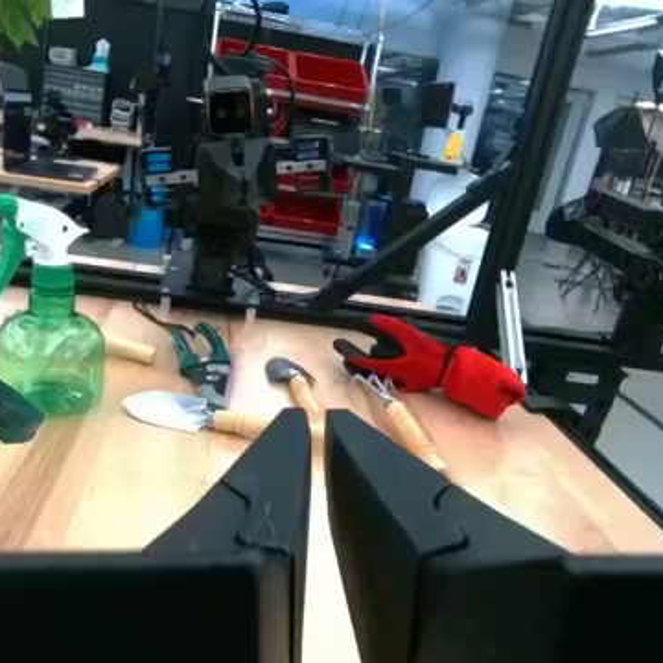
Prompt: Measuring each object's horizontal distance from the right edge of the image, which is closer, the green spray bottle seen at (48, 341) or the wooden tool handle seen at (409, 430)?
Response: the wooden tool handle

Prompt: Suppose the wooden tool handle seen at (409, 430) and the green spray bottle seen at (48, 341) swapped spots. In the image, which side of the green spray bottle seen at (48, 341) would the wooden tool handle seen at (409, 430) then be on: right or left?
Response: left

